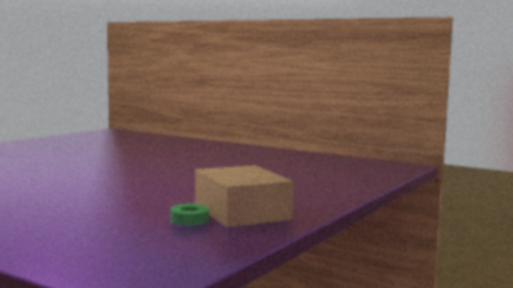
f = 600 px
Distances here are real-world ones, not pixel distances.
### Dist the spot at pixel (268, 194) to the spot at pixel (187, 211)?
About 13 cm.

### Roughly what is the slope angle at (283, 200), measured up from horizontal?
About 90°.

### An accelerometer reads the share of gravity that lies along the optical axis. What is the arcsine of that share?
About 9°.

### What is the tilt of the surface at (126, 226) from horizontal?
About 0°.

